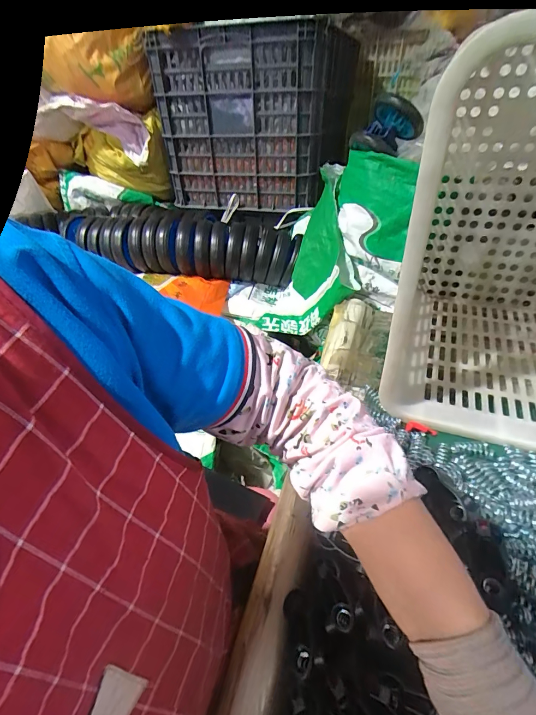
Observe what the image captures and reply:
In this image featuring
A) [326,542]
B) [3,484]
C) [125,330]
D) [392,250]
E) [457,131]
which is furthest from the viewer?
[392,250]

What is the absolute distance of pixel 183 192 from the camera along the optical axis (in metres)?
1.01

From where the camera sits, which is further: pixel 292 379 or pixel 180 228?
pixel 180 228

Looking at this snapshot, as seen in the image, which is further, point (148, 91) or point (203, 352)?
point (148, 91)

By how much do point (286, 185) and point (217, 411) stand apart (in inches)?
31.84

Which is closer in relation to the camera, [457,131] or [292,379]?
[292,379]

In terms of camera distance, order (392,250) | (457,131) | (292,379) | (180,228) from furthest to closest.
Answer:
(180,228) → (392,250) → (457,131) → (292,379)

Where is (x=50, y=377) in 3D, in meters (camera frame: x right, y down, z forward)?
(-0.120, 0.011, 0.200)

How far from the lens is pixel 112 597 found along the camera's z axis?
21.6 centimetres

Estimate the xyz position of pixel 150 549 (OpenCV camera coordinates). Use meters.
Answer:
(-0.079, 0.130, 0.244)

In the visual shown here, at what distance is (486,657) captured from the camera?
0.19 meters

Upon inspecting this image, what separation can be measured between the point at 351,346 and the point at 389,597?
0.42 metres

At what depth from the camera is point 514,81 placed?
1.549ft

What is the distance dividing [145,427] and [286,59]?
0.94 meters

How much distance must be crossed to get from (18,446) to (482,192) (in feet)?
2.21

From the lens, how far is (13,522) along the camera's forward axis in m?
0.17

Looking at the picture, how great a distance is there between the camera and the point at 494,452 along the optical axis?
1.507ft

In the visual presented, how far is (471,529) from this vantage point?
0.33 meters

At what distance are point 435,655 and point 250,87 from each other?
40.39 inches

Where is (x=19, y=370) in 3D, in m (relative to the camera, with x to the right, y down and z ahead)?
(-0.131, 0.007, 0.191)

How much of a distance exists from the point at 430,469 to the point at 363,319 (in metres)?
0.35

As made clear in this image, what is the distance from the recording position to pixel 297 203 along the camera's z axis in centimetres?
95.3

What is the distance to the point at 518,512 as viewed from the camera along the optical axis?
15.16 inches
